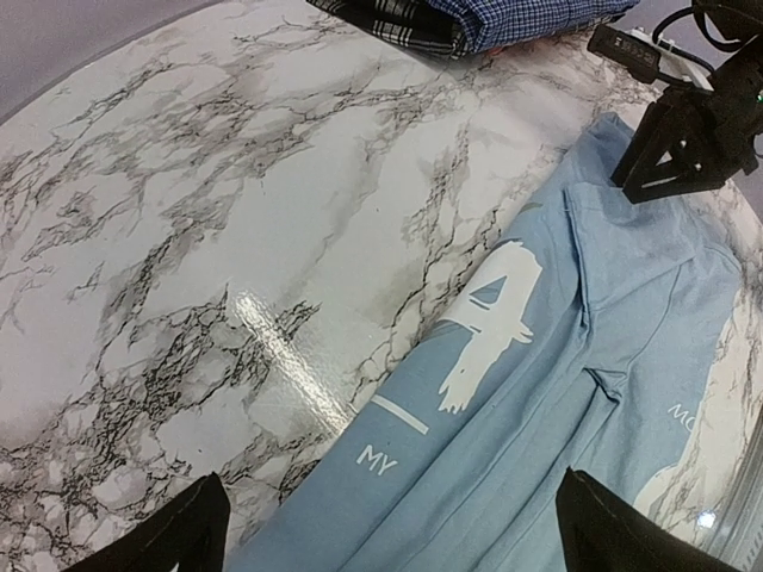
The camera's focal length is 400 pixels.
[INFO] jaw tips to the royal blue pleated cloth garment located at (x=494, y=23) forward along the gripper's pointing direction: 27.0 cm
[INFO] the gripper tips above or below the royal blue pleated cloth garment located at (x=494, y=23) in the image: Below
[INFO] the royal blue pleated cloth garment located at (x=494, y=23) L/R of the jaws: Right
